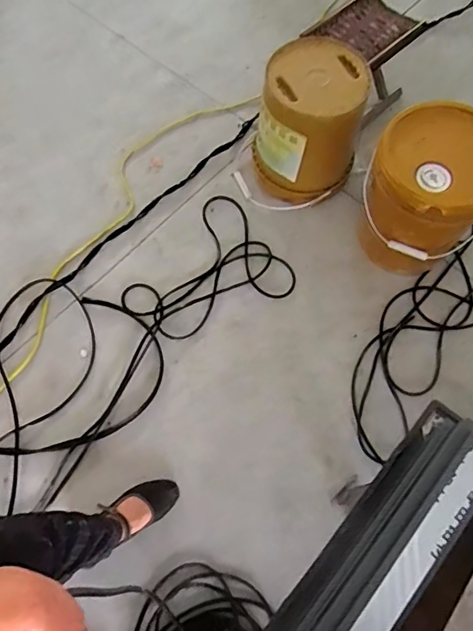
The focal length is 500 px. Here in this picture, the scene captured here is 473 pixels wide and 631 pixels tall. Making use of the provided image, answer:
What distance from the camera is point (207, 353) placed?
1356mm

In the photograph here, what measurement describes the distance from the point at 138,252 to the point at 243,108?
0.61 meters

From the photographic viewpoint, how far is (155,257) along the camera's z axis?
1.45 meters

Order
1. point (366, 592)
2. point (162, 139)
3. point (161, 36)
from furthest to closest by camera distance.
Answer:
point (161, 36)
point (162, 139)
point (366, 592)

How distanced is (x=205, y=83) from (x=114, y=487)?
1361 millimetres

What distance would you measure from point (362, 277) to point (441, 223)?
33.0 cm

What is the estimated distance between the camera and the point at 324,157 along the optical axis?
135.2 centimetres

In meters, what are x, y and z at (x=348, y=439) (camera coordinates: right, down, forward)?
(0.281, 0.312, 1.255)

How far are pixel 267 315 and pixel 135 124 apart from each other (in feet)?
2.48

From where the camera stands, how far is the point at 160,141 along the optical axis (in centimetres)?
160.3

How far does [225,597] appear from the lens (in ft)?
3.61

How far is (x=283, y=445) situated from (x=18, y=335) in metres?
0.77

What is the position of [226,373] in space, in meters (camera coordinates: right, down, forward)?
(-0.027, 0.156, 1.341)

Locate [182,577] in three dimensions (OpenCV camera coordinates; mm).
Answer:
(-121, 594, 1128)

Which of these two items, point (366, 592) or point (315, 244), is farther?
point (315, 244)

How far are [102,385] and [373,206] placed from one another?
2.753 feet

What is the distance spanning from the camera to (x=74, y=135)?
5.096ft

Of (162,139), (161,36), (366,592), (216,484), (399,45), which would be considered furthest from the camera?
(161,36)

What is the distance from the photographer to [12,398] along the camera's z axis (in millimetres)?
1289

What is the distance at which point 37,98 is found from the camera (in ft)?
5.14

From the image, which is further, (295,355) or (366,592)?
(295,355)

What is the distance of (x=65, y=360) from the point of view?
4.392ft

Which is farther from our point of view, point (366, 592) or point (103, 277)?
point (103, 277)
